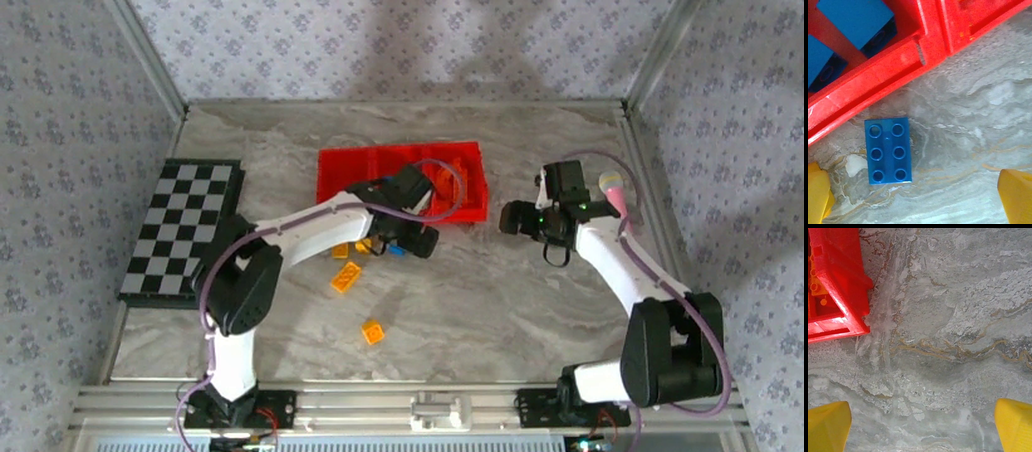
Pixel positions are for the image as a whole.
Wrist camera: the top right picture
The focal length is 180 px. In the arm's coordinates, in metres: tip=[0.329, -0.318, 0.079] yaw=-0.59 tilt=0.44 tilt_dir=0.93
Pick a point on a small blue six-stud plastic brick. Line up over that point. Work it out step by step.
Small blue six-stud plastic brick: at (887, 150)
Spot straight below the gripper: (911, 160)
Offset right in the image: about -0.017 m
Offset up in the image: about 0.008 m
Image right, in the arm's axes = (cos(yaw), sin(yaw)) = (cos(-0.59), sin(-0.59)) = (0.831, -0.556)
Image up, in the arm's axes = (-sin(yaw), cos(yaw)) = (0.556, 0.831)
Move = offset right * image right + offset up * image up = -0.017 * (0.831, -0.556) + 0.008 * (0.556, 0.831) = (-0.010, 0.016) m
Target = tip + move = (0.329, -0.318) + (-0.010, 0.016) = (0.319, -0.302) m
Distance to move = sqrt((-0.010)^2 + 0.016^2) = 0.019 m
Lined up before the move (within 0.02 m)? 0.019 < 0.02, so yes
